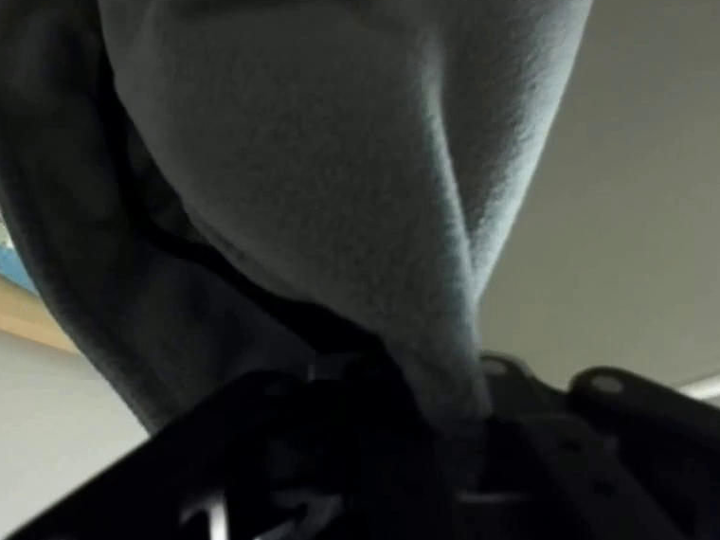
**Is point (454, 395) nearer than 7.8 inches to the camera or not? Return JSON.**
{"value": true}

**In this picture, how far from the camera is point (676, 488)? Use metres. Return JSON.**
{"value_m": 0.12}

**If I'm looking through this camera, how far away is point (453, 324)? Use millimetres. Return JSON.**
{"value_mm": 115}

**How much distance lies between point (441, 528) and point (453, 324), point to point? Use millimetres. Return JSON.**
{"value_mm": 40}

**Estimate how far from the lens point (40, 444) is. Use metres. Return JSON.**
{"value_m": 1.10}

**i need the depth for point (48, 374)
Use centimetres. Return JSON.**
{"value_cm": 114}

